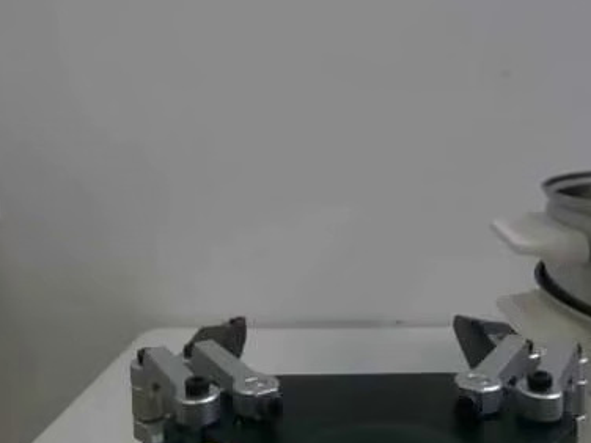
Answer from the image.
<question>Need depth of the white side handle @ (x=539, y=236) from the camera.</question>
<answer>13.2 inches.</answer>
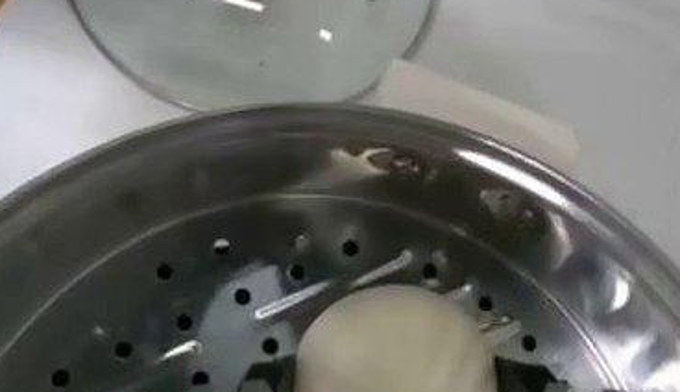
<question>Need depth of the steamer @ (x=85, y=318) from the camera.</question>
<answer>9.2 inches.</answer>
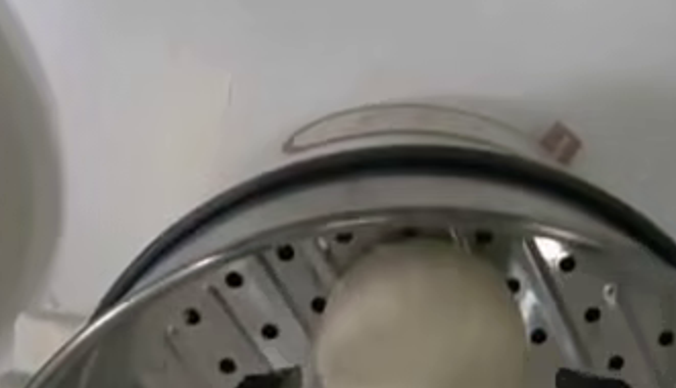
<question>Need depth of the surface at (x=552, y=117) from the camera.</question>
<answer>15.0 inches.</answer>
